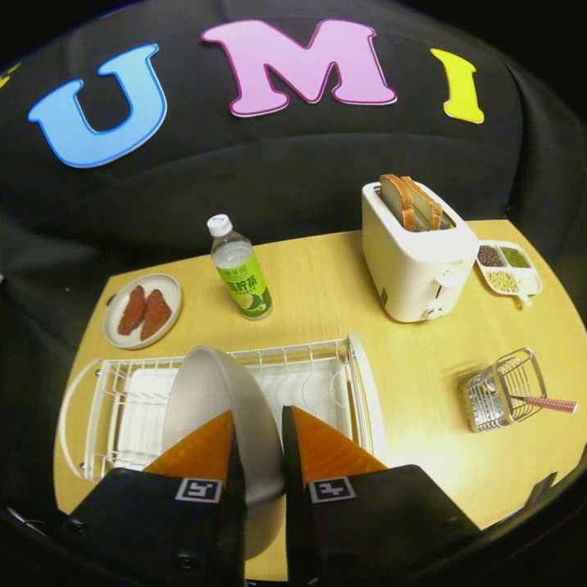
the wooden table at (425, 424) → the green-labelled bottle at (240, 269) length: 36.5 centimetres
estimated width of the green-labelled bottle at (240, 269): 6.0 centimetres
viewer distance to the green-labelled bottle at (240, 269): 36.4 centimetres
